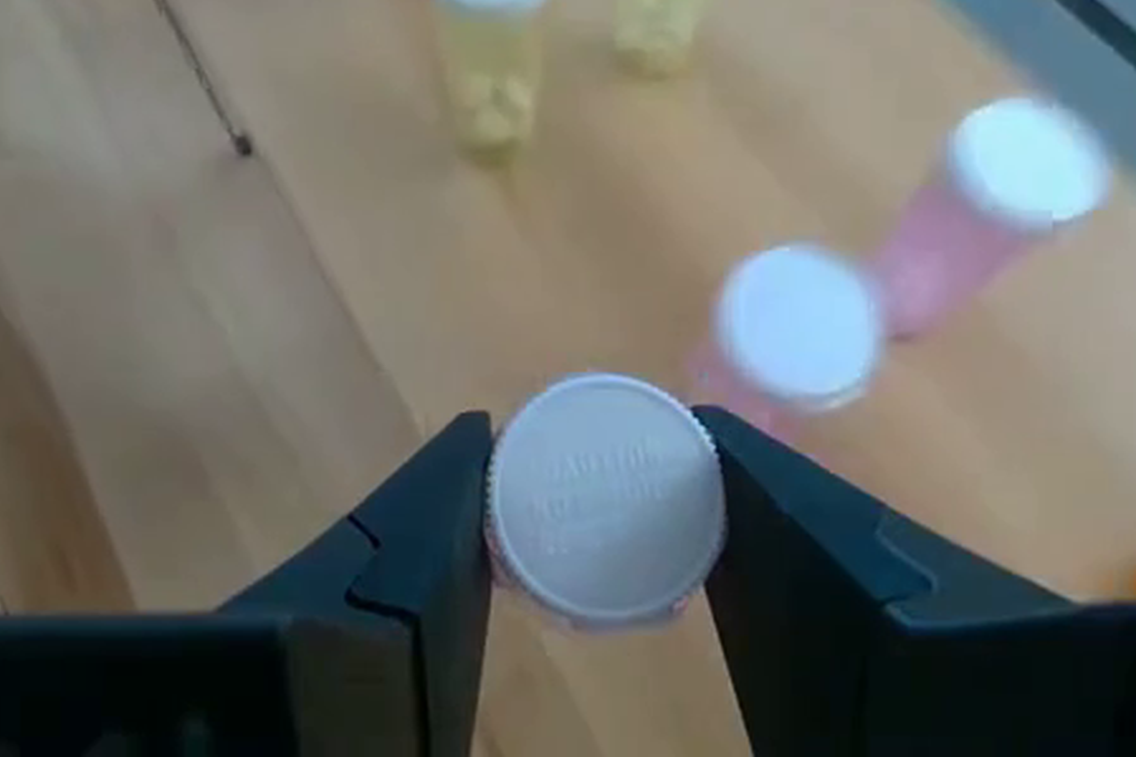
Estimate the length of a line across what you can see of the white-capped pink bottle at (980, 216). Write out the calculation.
Physical span ≈ 2.2 cm
Opposite edges: (941, 163), (1011, 259)
Span in pixels = √((1011 - 941)² + (259 - 163)²) = 119 px
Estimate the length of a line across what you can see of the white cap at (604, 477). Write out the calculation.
Physical span ≈ 2.7 cm
Opposite edges: (604, 375), (604, 626)
Span in pixels = 626 - 375 = 251 px
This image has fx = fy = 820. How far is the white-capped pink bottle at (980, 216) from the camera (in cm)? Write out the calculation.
Depth = focal length × physical span / span in pixels = 820 × 2.2 / 119 = 15.2 cm
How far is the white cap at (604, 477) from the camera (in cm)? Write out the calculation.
Depth = focal length × physical span / span in pixels = 820 × 2.7 / 251 = 8.8 cm
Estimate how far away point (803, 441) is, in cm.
18.8
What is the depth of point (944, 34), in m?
0.237
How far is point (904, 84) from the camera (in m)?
0.229
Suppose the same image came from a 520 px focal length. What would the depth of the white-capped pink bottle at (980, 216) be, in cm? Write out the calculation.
Depth = focal length × physical span / span in pixels = 520 × 2.2 / 119 = 9.6 cm
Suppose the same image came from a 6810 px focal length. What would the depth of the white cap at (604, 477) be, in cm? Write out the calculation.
Depth = focal length × physical span / span in pixels = 6810 × 2.7 / 251 = 73.3 cm
